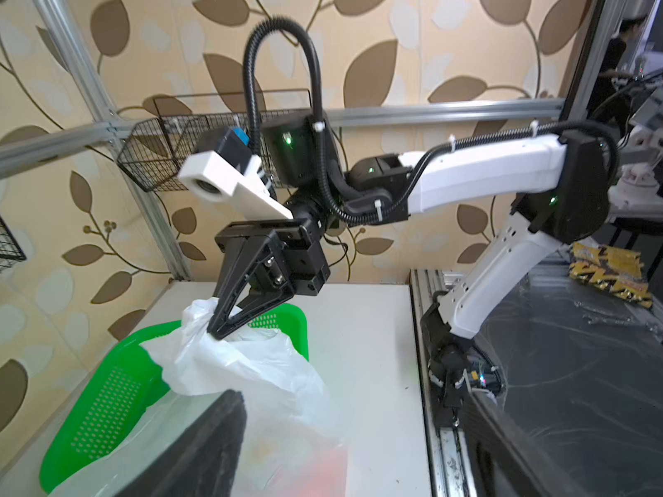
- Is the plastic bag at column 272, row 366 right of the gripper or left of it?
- Left, I think.
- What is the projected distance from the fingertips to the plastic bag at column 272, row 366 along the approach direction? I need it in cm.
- Around 10.6 cm forward.
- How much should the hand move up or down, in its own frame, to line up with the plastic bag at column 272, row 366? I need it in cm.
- Move 10.4 cm down.
